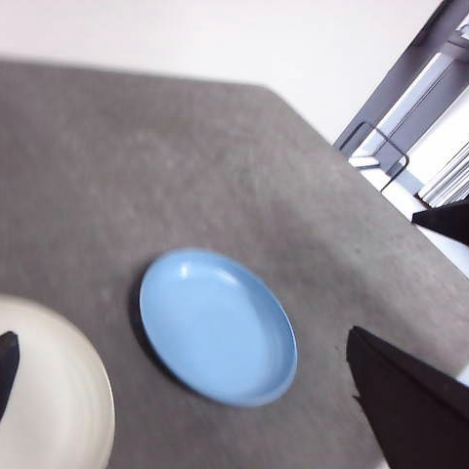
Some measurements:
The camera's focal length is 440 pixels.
<question>Which way and how far, on each of its three axes, should the hand travel to reach the white plate at pixel (57,424)?</question>
<answer>10.8 centimetres left, 20.8 centimetres down, 18.9 centimetres forward</answer>
<question>The blue plate at pixel (218,326) within 27 centimetres of the fingers' ends?</question>
<answer>Nope</answer>
